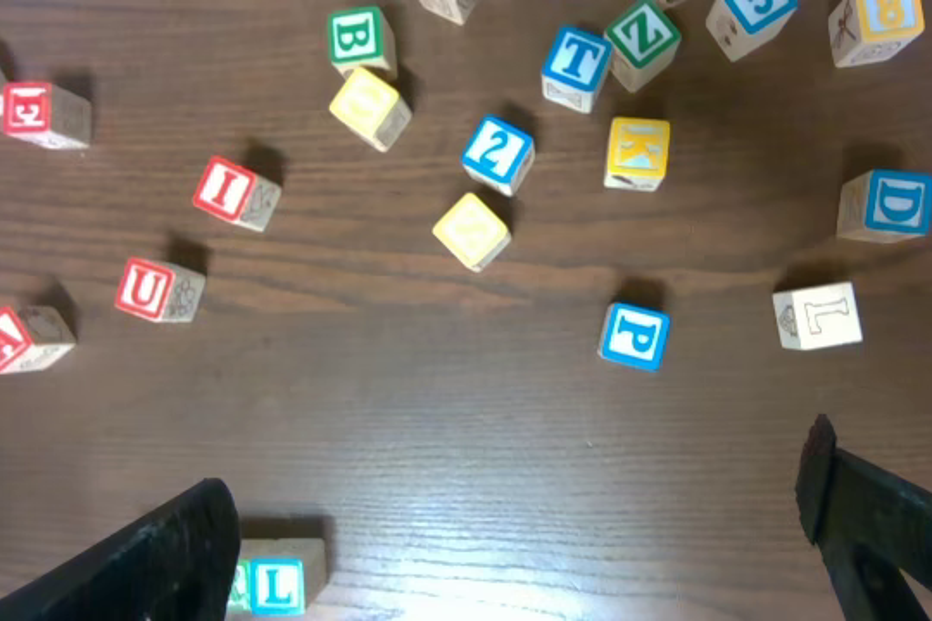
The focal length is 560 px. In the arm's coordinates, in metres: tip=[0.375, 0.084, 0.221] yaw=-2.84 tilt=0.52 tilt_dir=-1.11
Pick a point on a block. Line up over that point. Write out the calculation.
Block: pixel (577, 62)
Where the gripper would land: (544, 402)
Error right in the image ≈ 0.019 m
Error up in the image ≈ 0.183 m
Image right, in the arm's axes = (cos(yaw), sin(yaw)) = (cos(-2.84), sin(-2.84)) = (-0.955, -0.297)
Image up, in the arm's axes = (-sin(yaw), cos(yaw)) = (0.297, -0.955)
Move = error right × image right + error up × image up = 0.019 × (-0.955, -0.297) + 0.183 × (0.297, -0.955) = (0.036, -0.180) m
New position = tip + move = (0.375, 0.084) + (0.036, -0.180) = (0.411, -0.096) m
Distance to move = √(0.036² + (-0.180)²) = 0.184 m
Already lined up (within 0.02 m)? 0.184 ≥ 0.02, so no
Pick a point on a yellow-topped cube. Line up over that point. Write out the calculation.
Yellow-topped cube: pixel (639, 137)
Where the gripper would land: (544, 402)
Error right in the image ≈ 0.051 m
Error up in the image ≈ 0.141 m
Image right, in the arm's axes = (cos(yaw), sin(yaw)) = (cos(-2.84), sin(-2.84)) = (-0.955, -0.297)
Image up, in the arm's axes = (-sin(yaw), cos(yaw)) = (0.297, -0.955)
Move = error right × image right + error up × image up = 0.051 × (-0.955, -0.297) + 0.141 × (0.297, -0.955) = (-0.007, -0.150) m
New position = tip + move = (0.375, 0.084) + (-0.007, -0.150) = (0.368, -0.066) m
Distance to move = √((-0.007)² + (-0.150)²) = 0.150 m
Already lined up (within 0.02 m)? 0.150 ≥ 0.02, so no
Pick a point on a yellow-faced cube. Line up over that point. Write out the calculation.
Yellow-faced cube: pixel (470, 230)
Where the gripper would land: (544, 402)
Error right in the image ≈ -0.039 m
Error up in the image ≈ 0.094 m
Image right, in the arm's axes = (cos(yaw), sin(yaw)) = (cos(-2.84), sin(-2.84)) = (-0.955, -0.297)
Image up, in the arm's axes = (-sin(yaw), cos(yaw)) = (0.297, -0.955)
Move = error right × image right + error up × image up = -0.039 × (-0.955, -0.297) + 0.094 × (0.297, -0.955) = (0.065, -0.078) m
New position = tip + move = (0.375, 0.084) + (0.065, -0.078) = (0.440, 0.006) m
Distance to move = √(0.065² + (-0.078)²) = 0.102 m
Already lined up (within 0.02 m)? 0.102 ≥ 0.02, so no
